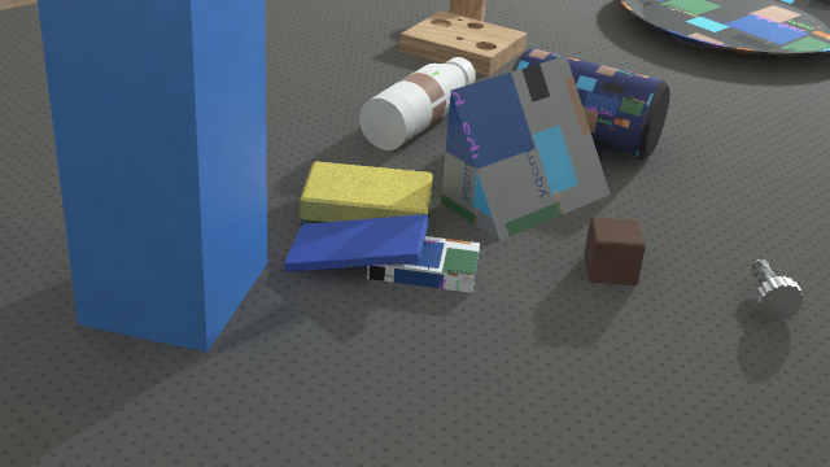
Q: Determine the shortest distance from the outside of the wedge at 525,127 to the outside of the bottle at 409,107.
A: 2.8 inches
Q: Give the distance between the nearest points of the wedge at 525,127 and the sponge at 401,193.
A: 0.3 inches
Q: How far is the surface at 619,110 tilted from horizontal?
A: 64 deg
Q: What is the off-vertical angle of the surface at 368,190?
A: 90 deg
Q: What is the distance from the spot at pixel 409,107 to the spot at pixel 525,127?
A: 4.3 inches
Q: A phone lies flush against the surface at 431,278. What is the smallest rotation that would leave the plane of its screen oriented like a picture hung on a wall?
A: 1 deg
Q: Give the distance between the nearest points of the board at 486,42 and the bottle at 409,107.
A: 2.3 inches
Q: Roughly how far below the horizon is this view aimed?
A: 32 deg
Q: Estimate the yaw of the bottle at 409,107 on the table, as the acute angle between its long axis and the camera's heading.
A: 28 deg
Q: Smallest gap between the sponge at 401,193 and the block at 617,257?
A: 4.4 inches
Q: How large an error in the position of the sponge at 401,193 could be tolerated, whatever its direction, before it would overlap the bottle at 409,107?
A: 2.6 inches
